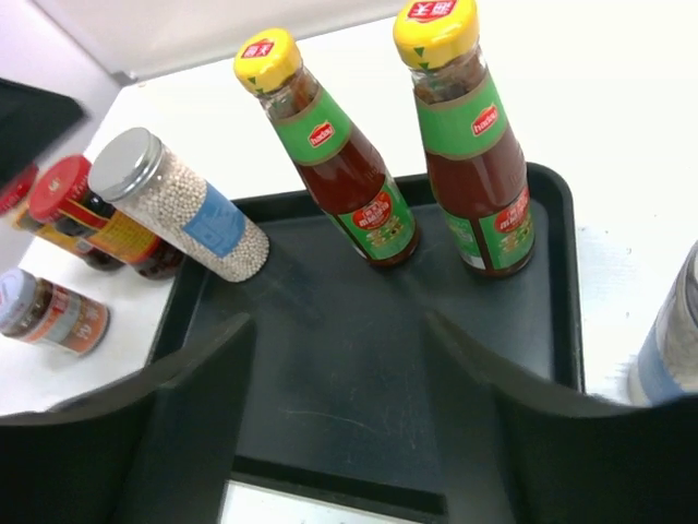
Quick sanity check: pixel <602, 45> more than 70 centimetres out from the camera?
no
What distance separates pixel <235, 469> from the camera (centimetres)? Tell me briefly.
Seen from the camera, pixel <235, 469> lies at a depth of 30.3 centimetres.
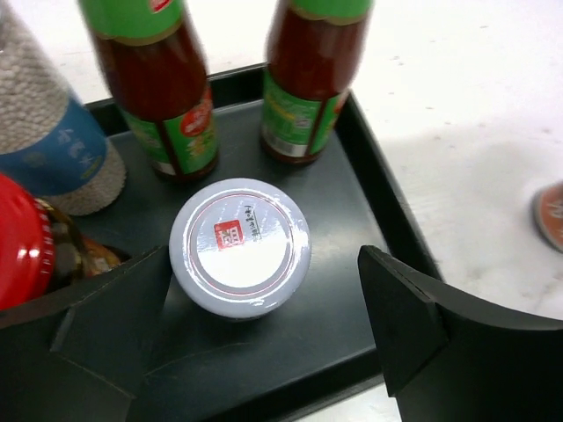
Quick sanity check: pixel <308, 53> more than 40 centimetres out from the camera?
no
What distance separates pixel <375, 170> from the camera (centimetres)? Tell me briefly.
Seen from the camera, pixel <375, 170> lies at a depth of 25.3 centimetres.
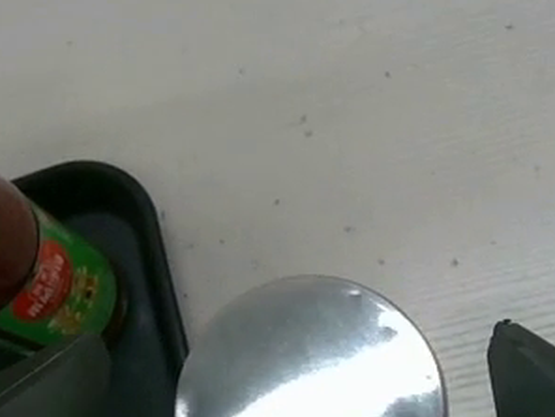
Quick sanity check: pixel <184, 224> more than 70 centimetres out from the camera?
no
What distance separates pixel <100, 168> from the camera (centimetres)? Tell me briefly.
Seen from the camera, pixel <100, 168> lies at a depth of 32.6 centimetres.
